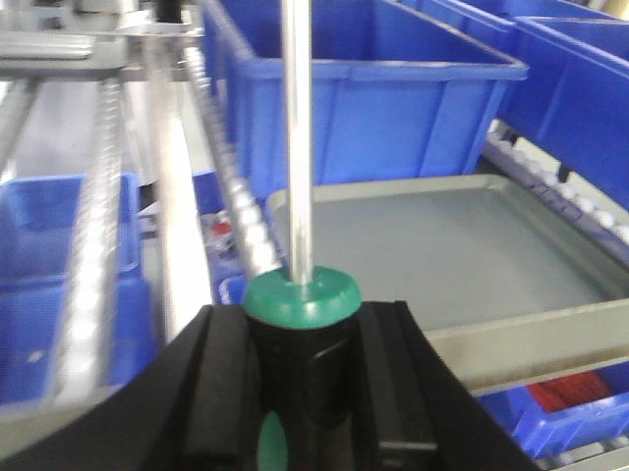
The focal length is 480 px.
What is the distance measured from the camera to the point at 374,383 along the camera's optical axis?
82 mm

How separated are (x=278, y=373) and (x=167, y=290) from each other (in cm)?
36.9

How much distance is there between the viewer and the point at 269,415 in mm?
99

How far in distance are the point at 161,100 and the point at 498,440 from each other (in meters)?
0.806

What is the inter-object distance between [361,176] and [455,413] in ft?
1.863

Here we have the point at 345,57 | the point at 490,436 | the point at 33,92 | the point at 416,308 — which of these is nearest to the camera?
the point at 490,436

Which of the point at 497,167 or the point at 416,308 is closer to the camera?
the point at 416,308

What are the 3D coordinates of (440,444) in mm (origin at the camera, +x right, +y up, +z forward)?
(19, -32, 68)

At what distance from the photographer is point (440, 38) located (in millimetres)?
753

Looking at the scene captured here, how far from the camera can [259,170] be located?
0.589 metres

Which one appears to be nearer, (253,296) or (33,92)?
(253,296)

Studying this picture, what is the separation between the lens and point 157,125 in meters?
0.717

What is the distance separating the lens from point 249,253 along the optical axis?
1.716ft

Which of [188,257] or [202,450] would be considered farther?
[188,257]

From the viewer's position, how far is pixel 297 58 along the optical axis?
10.6 cm

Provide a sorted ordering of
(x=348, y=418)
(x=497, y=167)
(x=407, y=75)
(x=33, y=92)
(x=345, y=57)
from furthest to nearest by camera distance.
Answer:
(x=345, y=57) → (x=33, y=92) → (x=497, y=167) → (x=407, y=75) → (x=348, y=418)

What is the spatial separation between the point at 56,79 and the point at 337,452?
1.041 m

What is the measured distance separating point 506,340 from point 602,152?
1.346ft

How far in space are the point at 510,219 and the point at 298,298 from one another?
1.893ft

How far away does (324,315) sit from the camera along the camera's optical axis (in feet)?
0.317

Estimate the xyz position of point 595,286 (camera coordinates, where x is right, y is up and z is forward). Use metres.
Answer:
(0.312, -0.078, 0.524)

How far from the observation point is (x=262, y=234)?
54.2 centimetres

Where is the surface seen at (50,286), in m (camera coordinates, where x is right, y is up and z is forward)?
(-0.559, -0.160, 1.080)
